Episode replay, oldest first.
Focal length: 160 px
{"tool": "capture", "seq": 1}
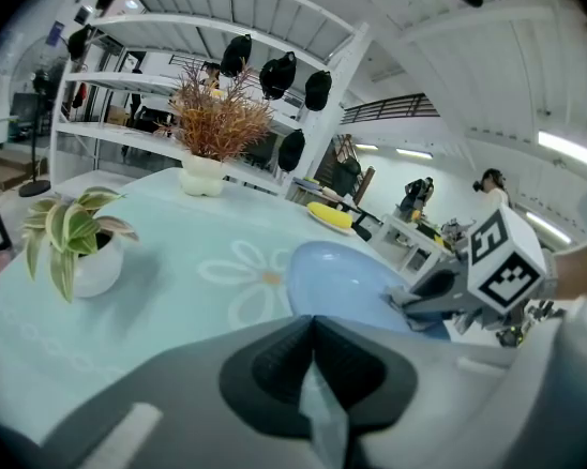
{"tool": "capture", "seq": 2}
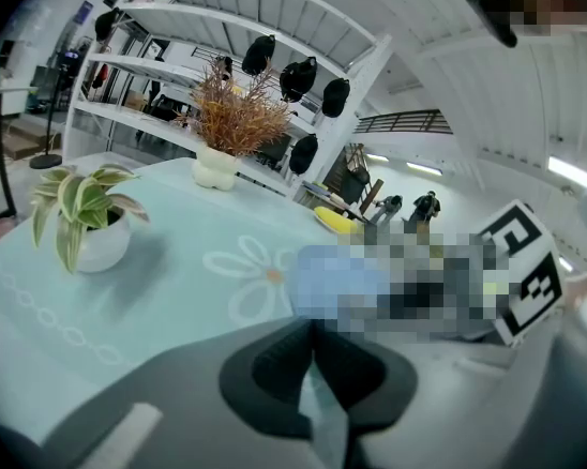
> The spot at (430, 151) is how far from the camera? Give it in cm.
288cm
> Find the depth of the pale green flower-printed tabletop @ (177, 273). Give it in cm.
13cm
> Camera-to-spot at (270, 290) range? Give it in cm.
17cm
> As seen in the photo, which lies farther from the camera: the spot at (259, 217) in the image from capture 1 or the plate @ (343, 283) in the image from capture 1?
the spot at (259, 217) in the image from capture 1
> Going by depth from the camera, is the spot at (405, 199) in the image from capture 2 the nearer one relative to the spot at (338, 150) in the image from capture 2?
no
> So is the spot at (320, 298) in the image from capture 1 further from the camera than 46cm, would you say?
no
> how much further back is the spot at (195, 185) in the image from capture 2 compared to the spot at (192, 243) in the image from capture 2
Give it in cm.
13cm
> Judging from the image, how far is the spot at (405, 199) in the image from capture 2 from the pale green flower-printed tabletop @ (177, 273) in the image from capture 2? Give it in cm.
495cm
